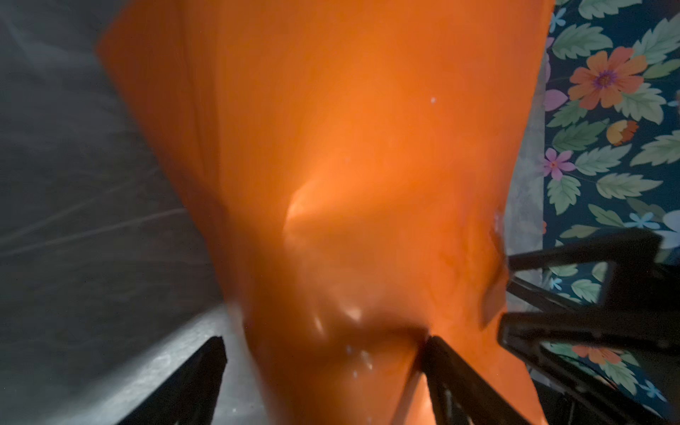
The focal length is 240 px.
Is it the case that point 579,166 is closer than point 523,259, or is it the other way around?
point 523,259

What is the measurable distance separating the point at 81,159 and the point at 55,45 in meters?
0.035

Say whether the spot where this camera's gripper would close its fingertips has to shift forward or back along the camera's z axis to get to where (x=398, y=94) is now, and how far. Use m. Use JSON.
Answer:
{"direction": "back", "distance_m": 0.037}

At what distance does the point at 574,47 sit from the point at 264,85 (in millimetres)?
663

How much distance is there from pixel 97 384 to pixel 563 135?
714mm

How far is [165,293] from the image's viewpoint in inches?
4.03

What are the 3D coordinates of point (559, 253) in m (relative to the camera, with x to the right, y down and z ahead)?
(0.139, 0.021, 0.141)

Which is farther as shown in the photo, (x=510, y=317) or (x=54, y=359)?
(x=510, y=317)

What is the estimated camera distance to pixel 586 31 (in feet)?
1.380

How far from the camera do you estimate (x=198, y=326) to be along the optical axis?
11.1cm

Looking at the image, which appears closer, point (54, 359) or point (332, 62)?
point (332, 62)

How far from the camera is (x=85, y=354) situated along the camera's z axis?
0.291ft

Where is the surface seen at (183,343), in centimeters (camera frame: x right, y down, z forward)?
(-6.5, 5.4, 10.8)

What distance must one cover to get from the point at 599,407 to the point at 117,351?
197 millimetres

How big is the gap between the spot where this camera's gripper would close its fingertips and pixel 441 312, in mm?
50

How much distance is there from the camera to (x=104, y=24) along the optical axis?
8.5 centimetres

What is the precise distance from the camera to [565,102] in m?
0.460

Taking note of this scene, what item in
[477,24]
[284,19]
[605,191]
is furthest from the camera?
[605,191]

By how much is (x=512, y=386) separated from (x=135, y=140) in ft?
0.684

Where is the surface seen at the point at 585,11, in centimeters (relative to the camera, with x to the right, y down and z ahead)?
(45.5, -33.4, 41.6)

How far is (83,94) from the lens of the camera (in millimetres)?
83

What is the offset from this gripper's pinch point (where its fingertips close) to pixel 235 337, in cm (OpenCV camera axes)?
(-4.6, 0.7, 2.8)

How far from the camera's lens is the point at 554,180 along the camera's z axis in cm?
50.1

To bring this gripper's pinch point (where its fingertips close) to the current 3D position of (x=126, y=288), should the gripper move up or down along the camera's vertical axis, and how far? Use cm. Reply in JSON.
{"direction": "up", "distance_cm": 2.4}

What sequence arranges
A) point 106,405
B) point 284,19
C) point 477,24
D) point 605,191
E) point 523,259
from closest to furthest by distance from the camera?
point 284,19, point 477,24, point 106,405, point 523,259, point 605,191

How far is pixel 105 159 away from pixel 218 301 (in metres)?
0.071

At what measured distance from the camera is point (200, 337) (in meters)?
0.112
